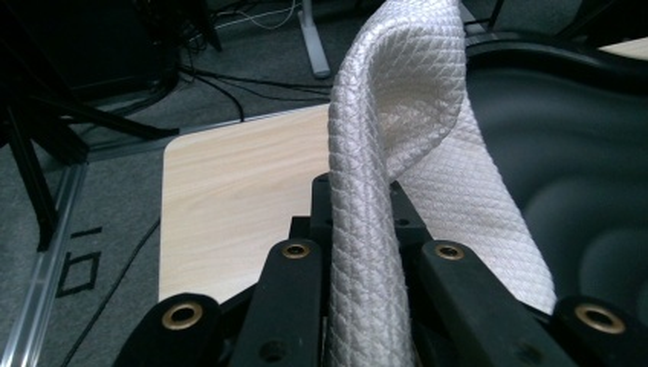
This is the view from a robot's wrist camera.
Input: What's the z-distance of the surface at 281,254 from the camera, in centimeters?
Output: The surface at 281,254 sits about 7.4 centimeters away.
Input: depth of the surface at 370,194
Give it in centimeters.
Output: 7.8 centimeters, roughly.
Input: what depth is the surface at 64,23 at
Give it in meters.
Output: About 1.113 meters from the camera.
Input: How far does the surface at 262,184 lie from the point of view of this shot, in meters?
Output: Depth: 0.379 meters.
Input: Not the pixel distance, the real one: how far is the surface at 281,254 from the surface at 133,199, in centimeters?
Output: approx 123.1 centimeters
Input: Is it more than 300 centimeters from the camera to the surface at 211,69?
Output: no
